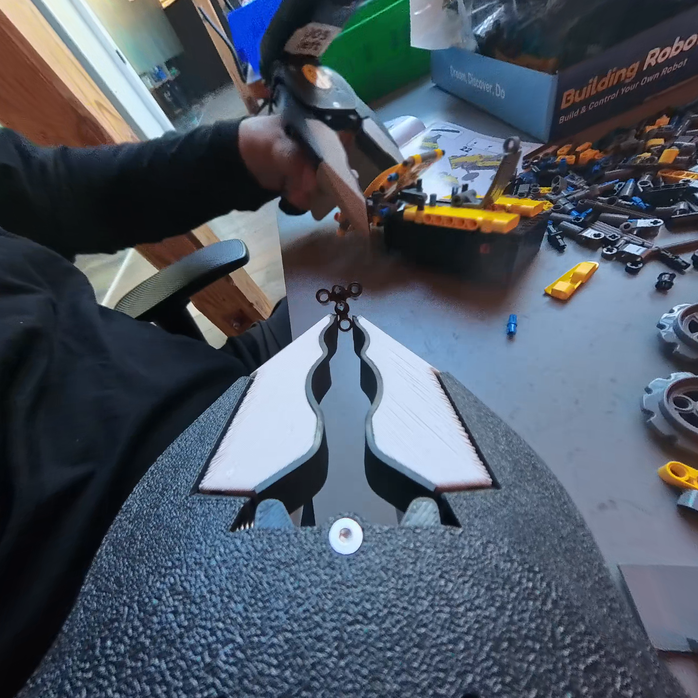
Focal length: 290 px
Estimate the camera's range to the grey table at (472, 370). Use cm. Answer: About 18.3 centimeters from the camera.
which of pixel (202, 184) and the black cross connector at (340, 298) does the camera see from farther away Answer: Pixel (202, 184), by depth.
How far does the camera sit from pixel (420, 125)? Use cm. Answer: 39.3 centimeters.
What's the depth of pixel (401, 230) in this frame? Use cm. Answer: Somewhere near 23.4 centimeters.
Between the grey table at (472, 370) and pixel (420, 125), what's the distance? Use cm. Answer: I'd say 37.8 centimeters.
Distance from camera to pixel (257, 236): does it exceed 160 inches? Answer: no
